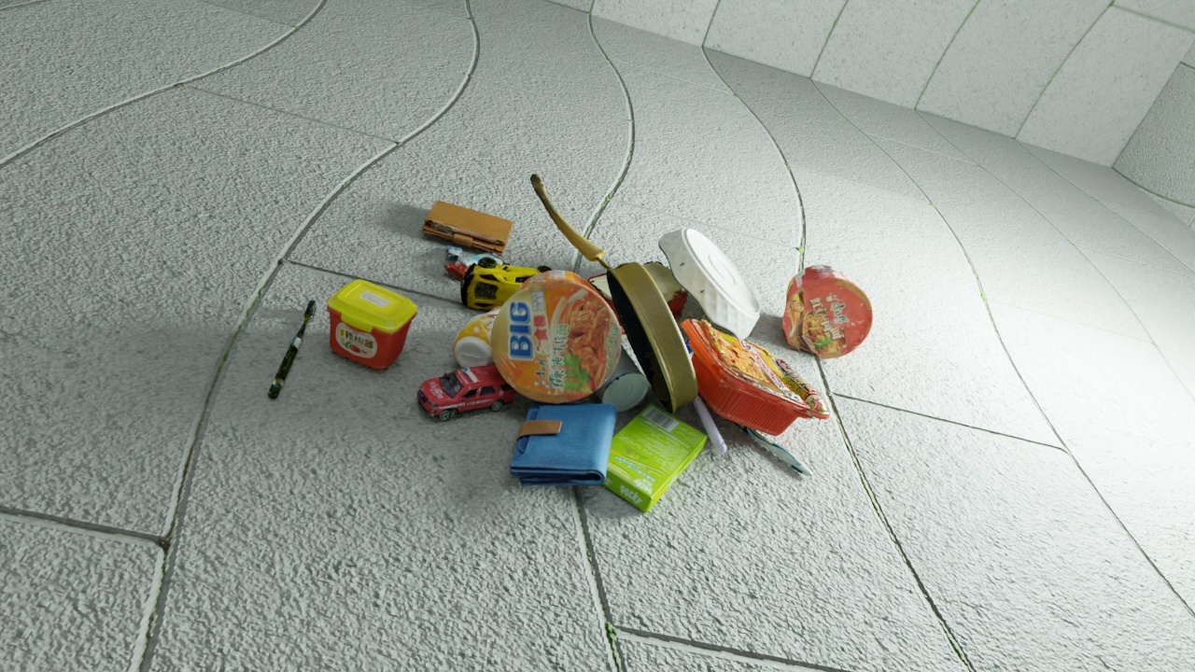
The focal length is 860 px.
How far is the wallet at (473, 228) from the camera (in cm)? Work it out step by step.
Edge pixels: (426, 216), (508, 240)
Physical size ≈ 13.5 cm
Apparent size = √((508 − 426)² + (240 − 216)²) = 85 px
Distance from the camera = focal length × physical size / apparent size = 860 × 13.5 / 85 = 136.6 cm
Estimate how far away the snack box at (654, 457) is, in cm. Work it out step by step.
Edge pixels: (677, 419), (613, 493)
Physical size ≈ 11.5 cm
Apparent size = √((677 − 613)² + (493 − 419)²) = 98 px
Distance from the camera = focal length × physical size / apparent size = 860 × 11.5 / 98 = 100.9 cm
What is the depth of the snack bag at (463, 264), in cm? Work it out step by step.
Edge pixels: (446, 274), (492, 254)
Physical size ≈ 7.5 cm
Apparent size = √((492 − 446)² + (274 − 254)²) = 50 px
Distance from the camera = focal length × physical size / apparent size = 860 × 7.5 / 50 = 129.0 cm
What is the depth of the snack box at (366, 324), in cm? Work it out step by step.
Edge pixels: (327, 302), (407, 334)
Physical size ≈ 10.4 cm
Apparent size = √((407 − 327)² + (334 − 302)²) = 86 px
Distance from the camera = focal length × physical size / apparent size = 860 × 10.4 / 86 = 104.0 cm
